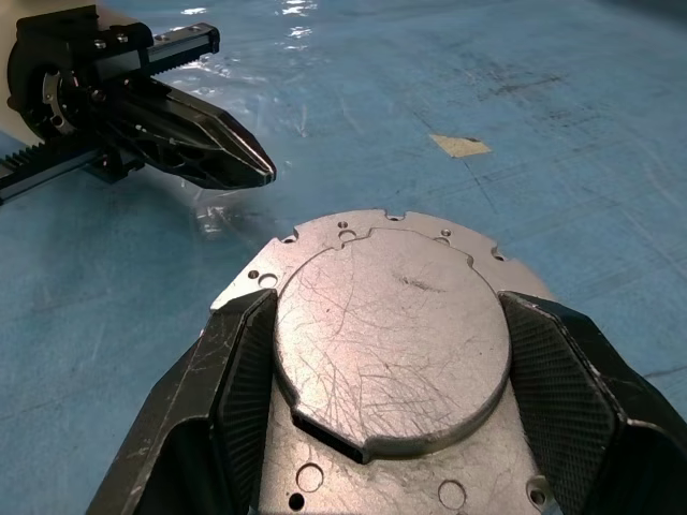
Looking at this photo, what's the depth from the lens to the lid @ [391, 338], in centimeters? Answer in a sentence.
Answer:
In camera coordinates, the lid @ [391, 338] has a depth of 9.1 cm.
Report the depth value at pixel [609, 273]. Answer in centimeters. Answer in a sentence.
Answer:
The depth of pixel [609, 273] is 16.8 cm.
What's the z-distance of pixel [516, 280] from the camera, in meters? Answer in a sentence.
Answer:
Pixel [516, 280] is at a depth of 0.109 m.
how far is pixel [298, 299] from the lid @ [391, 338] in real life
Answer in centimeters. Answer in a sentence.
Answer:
Measured point to point, the lid @ [391, 338] and pixel [298, 299] are 2.3 cm apart.
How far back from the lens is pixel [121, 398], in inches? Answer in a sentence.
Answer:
The estimated depth of pixel [121, 398] from the camera is 5.4 in.
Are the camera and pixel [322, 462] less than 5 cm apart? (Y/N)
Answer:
N.
